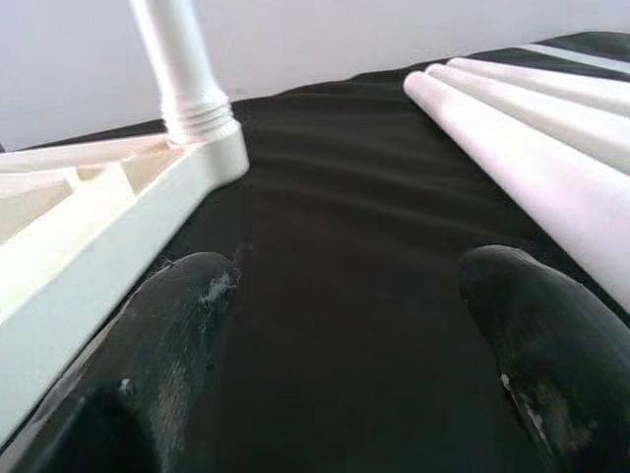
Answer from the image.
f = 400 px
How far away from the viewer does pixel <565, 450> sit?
63 mm or so.
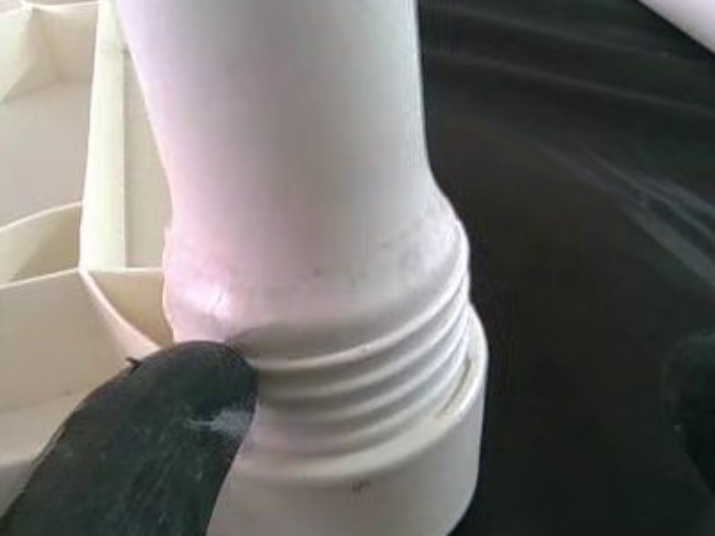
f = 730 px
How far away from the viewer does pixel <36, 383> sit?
128 mm or so.
